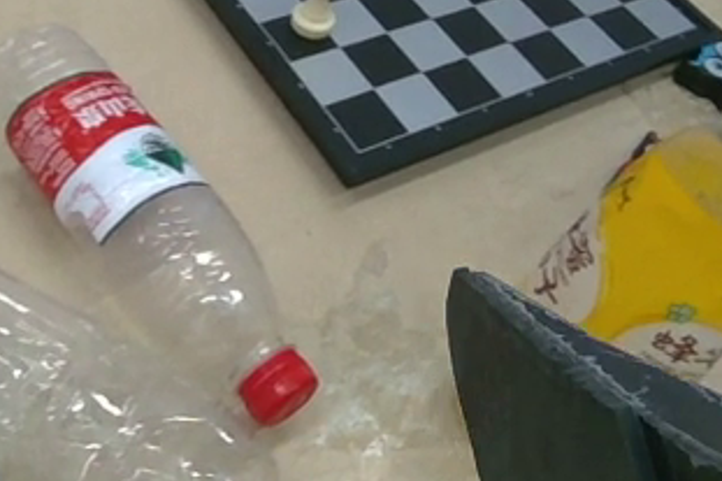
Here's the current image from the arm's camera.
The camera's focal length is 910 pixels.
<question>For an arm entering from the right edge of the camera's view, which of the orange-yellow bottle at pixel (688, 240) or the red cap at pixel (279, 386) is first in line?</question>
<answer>the orange-yellow bottle</answer>
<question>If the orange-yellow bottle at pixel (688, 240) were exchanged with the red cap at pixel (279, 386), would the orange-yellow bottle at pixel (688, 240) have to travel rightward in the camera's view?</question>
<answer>no</answer>
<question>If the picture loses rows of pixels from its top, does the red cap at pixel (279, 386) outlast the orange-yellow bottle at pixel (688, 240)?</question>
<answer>yes</answer>
